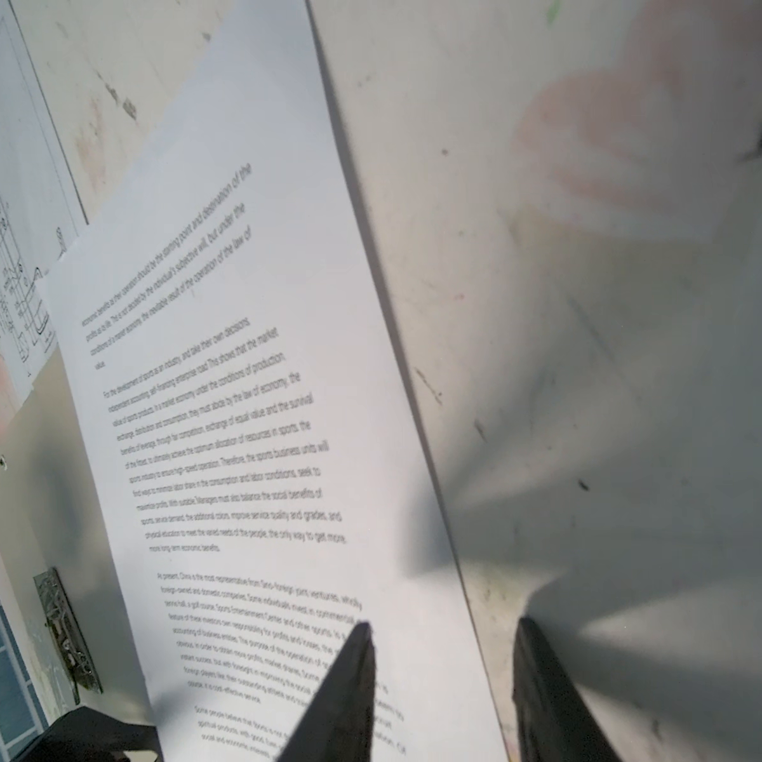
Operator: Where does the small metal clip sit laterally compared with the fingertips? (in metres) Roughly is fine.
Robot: Left 0.30 m.
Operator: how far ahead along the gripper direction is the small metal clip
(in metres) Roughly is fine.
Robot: 0.17 m.
